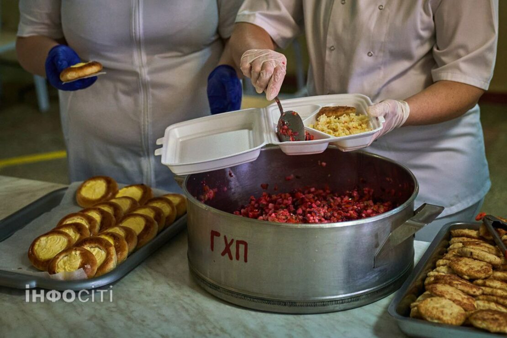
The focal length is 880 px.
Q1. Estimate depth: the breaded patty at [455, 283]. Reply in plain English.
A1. Seen from the camera, the breaded patty at [455, 283] lies at a depth of 57.9 in.

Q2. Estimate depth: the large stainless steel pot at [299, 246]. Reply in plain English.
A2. Seen from the camera, the large stainless steel pot at [299, 246] lies at a depth of 57.3 in.

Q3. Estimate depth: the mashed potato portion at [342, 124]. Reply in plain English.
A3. Seen from the camera, the mashed potato portion at [342, 124] lies at a depth of 63.3 in.

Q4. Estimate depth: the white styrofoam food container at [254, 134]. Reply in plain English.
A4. Seen from the camera, the white styrofoam food container at [254, 134] lies at a depth of 64.4 in.

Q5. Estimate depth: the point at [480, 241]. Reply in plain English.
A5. Seen from the camera, the point at [480, 241] lies at a depth of 63.3 in.

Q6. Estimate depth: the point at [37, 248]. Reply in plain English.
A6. Seen from the camera, the point at [37, 248] lies at a depth of 64.7 in.

